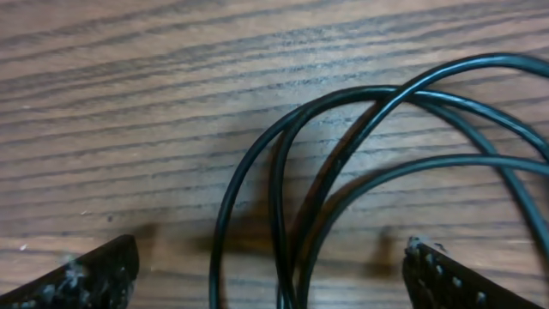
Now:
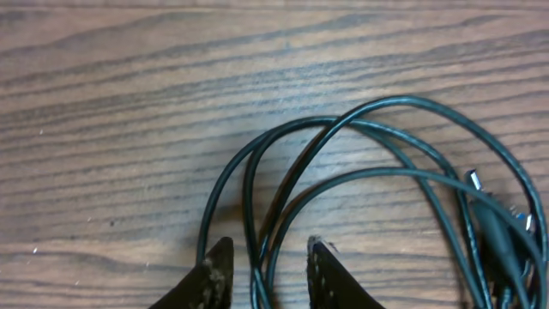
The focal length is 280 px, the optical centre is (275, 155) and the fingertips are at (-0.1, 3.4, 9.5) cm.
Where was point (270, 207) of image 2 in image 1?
[303, 203]
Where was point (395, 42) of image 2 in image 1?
out of view
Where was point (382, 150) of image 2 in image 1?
[452, 132]
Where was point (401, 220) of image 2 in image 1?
[477, 224]
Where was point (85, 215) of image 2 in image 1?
[78, 207]
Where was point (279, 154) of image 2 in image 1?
[316, 136]
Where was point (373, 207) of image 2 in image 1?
[438, 206]
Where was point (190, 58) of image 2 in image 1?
[202, 13]
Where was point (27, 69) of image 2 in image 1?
[10, 31]
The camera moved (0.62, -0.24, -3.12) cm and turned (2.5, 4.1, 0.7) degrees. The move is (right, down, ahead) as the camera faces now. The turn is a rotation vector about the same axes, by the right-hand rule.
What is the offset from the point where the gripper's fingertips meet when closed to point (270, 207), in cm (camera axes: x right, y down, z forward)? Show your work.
Same point in image 1: (303, 203)
Lens distortion: small
Without the rotation = (303, 203) rotated by (-2.5, -4.1, -0.7) degrees = (284, 215)
Shift in x = 284 - 270 = 14 px
Pixels from centre = 284 - 275 = 9 px
Depth = (focal length · move right - pixels from centre · move ahead) / shift = (280 · 0.62 - 9 · (-3.12)) / 14 = (173.6 - (-28.08)) / 14 = 201.68 / 14 = 14.4 cm
Right of the camera = (x - centre x) · depth / focal length = (270 - 275) · 14.4 / 280 = -0.3 cm
Down from the camera = (y - centre y) · depth / focal length = (207 - 155) · 14.4 / 280 = 2.7 cm
From the fingertips = (right, down, depth) - fingertips = (-0.3, 2.7, 14.4) - (-0.1, 3.4, 9.5) = (-0.2, -0.7, 4.9) cm
Would closing now pinch that exact spot? no
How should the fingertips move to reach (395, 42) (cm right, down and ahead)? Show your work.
Same point in image 1: out of view, so can't triangulate
Estimated depth ≈ 15.1 cm
Right of the camera = (x - centre x) · depth / focal length = (395 - 275) · 15.1 / 280 = 6.5 cm
Down from the camera = (y - centre y) · depth / focal length = (42 - 155) · 15.1 / 280 = -6.1 cm
From the fingertips = (right, down, depth) - fingertips = (6.5, -6.1, 15.1) - (-0.1, 3.4, 9.5) = (6.6, -9.5, 5.6) cm
Would closing now pinch that exact spot? no
